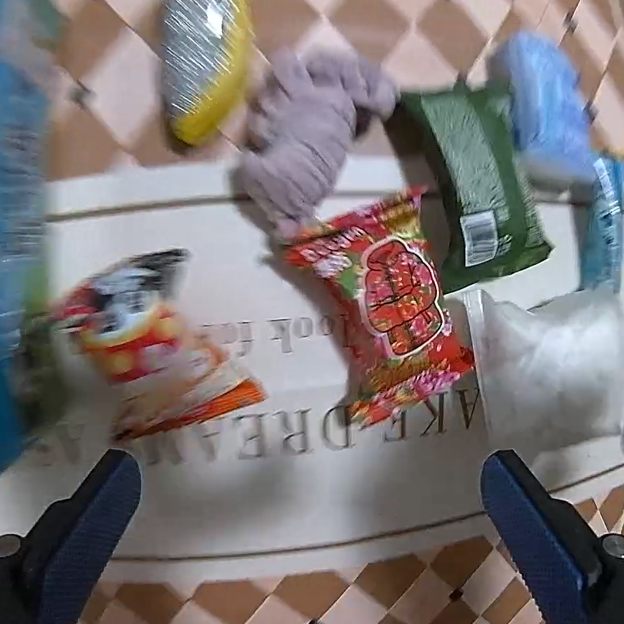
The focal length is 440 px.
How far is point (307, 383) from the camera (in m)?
0.240
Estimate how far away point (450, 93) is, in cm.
22.6
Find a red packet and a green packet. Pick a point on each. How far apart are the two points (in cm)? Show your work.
Red packet: at (385, 300), depth ≈ 22.8 cm
Green packet: at (477, 186), depth ≈ 21.8 cm
Offset in the image plane ≈ 8.2 cm
Depth offset = 22.8 − 21.8 = 1.0 cm
Total distance = √(offset in the image plane² + depth offset²) = √(8.2² + 1.0²) = 8.3 cm
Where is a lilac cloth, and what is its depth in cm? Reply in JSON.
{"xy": [306, 136], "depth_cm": 20.6}
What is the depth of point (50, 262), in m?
0.208
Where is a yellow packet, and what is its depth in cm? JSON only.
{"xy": [203, 36], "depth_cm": 18.6}
